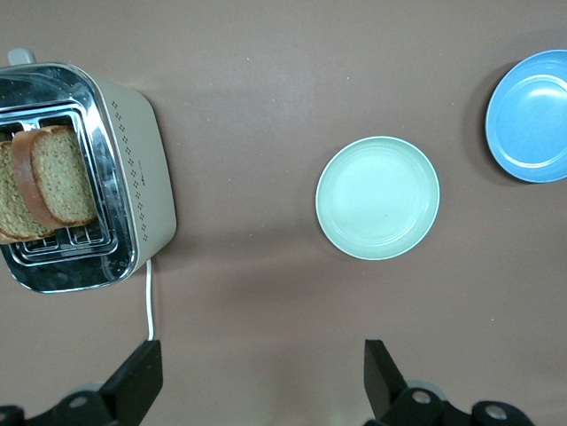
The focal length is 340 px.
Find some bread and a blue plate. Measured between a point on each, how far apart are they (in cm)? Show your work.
Bread: pixel (54, 182), depth ≈ 34.3 cm
Blue plate: pixel (529, 115), depth ≈ 53.7 cm
Offset across the image ≈ 63.0 cm
Depth offset = 53.7 - 34.3 = 19.4 cm
Distance = sqrt(offset across the image^2 + depth offset^2) = sqrt(63.0^2 + 19.4^2) = 65.9 cm
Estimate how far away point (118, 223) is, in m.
0.38
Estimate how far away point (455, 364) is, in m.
0.63
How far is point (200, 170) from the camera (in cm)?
55.1
